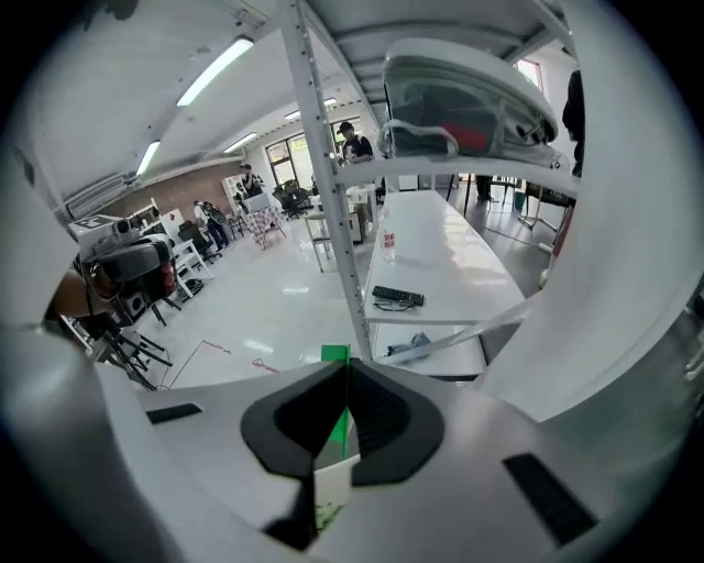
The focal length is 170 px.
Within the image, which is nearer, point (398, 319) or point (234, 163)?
point (398, 319)

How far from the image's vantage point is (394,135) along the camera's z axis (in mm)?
240

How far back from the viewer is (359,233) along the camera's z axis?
231.1 centimetres

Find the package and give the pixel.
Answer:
(333, 467)

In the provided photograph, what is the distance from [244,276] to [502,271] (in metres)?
2.779

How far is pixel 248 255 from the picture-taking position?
9.278ft

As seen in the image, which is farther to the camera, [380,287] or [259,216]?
[259,216]

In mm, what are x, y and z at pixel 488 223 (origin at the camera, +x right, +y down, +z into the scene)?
(2029, -796, 1975)

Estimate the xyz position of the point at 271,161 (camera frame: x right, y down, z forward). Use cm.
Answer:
(-221.3, -321.7, 375.9)

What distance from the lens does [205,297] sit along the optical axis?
1951mm

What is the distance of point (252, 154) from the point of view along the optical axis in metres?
3.601

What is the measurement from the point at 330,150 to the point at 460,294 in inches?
23.19

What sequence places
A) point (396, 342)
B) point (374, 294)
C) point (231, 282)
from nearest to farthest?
point (374, 294) → point (396, 342) → point (231, 282)

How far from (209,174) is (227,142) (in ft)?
3.775

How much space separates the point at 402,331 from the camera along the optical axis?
90.6 cm

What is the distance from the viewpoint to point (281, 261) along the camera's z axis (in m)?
2.401

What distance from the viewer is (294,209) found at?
429.8cm

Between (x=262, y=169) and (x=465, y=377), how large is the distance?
5711 mm
